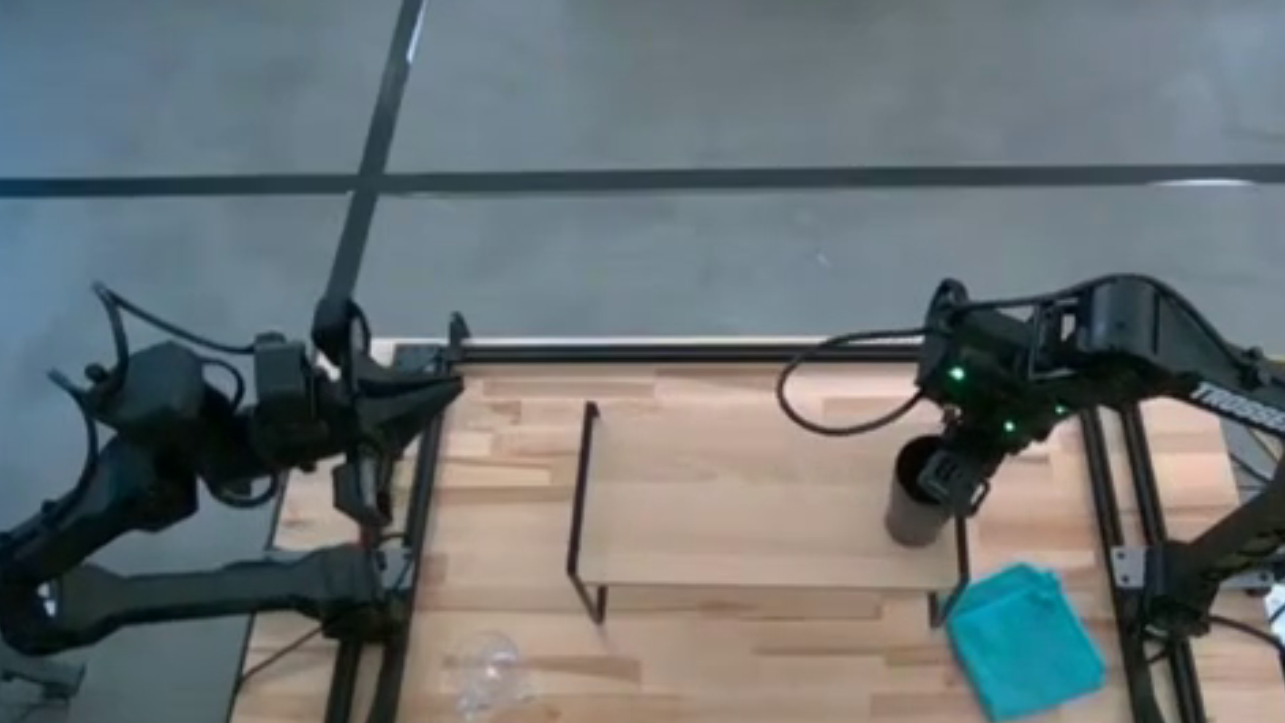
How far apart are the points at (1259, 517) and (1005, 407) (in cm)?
26.7
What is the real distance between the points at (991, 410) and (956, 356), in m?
0.103
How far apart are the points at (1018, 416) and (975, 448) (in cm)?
6.0
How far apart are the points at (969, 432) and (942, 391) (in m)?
0.065
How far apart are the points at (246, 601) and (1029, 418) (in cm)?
75.4
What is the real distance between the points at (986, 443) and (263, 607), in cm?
72.2
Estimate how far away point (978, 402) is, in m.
0.708
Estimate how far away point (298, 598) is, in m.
0.884
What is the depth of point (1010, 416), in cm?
69.2
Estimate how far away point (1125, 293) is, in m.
0.585
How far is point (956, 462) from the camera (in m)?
0.721
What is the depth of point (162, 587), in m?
0.819
